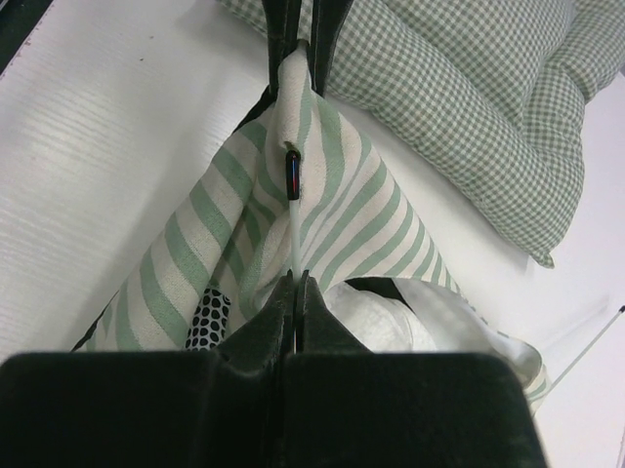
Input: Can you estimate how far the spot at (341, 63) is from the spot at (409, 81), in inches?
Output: About 2.1 inches.
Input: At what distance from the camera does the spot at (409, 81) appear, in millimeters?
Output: Depth: 281 millimeters.
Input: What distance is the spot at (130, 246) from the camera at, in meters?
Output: Maybe 0.245 meters.
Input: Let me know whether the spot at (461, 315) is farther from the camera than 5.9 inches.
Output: Yes
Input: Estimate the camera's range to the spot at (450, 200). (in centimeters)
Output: I'd estimate 36.1 centimeters.
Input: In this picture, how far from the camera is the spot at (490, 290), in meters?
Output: Approximately 0.379 meters.
